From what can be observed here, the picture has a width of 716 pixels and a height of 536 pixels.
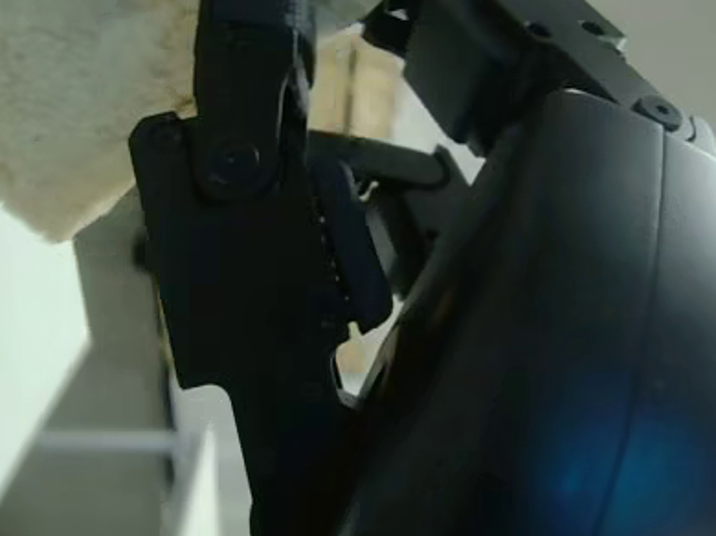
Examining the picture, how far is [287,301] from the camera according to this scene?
3.03 inches

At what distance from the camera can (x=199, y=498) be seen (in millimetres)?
1629

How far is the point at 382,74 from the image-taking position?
3.499 meters

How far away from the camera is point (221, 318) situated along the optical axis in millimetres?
77

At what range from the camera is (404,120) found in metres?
3.799

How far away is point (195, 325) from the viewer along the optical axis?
77mm

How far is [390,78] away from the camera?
3.515 metres

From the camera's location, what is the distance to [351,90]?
11.646ft
